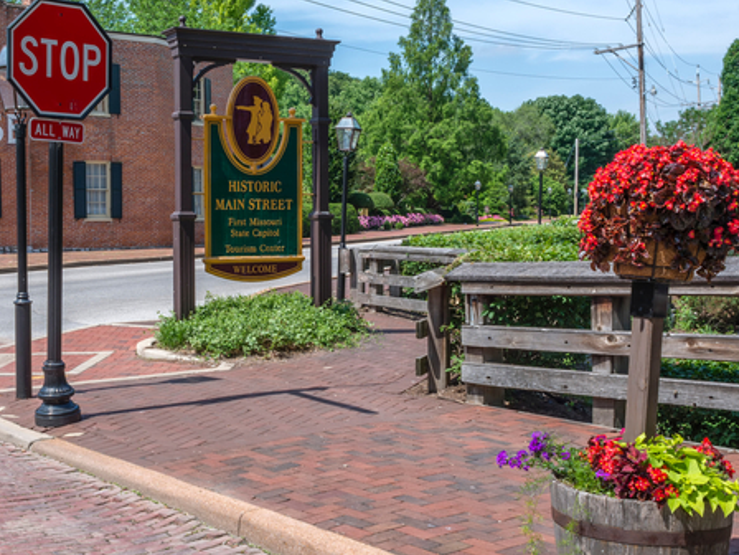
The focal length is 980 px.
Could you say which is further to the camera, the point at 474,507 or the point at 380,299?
the point at 380,299

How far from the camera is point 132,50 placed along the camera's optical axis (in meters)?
32.6

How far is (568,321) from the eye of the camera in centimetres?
913

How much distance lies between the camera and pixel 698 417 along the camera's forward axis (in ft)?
25.6

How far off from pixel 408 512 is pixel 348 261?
13.8 meters

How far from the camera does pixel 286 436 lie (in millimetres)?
7138

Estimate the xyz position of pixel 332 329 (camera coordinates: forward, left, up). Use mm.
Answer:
(11332, 444, -595)

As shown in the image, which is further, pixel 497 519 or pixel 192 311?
pixel 192 311

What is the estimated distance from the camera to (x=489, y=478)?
19.9 feet

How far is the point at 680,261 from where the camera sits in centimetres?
413

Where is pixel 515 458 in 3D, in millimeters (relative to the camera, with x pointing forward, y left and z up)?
(4232, -591, -751)

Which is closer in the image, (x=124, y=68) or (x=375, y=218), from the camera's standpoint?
(x=124, y=68)

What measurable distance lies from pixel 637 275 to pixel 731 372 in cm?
545

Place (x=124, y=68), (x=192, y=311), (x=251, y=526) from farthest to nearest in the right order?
(x=124, y=68)
(x=192, y=311)
(x=251, y=526)

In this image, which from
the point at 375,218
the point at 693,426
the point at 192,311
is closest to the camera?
the point at 693,426

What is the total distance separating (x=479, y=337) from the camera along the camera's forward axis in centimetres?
794

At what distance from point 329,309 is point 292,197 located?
4.71ft

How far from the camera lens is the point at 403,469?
6.20 meters

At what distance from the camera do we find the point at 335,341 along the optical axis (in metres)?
11.3

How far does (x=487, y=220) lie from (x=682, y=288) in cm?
4840

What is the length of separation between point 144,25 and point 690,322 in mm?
49413

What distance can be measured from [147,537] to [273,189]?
22.6 ft

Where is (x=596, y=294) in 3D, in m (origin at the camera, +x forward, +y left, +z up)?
(7.18, -1.55, -0.12)
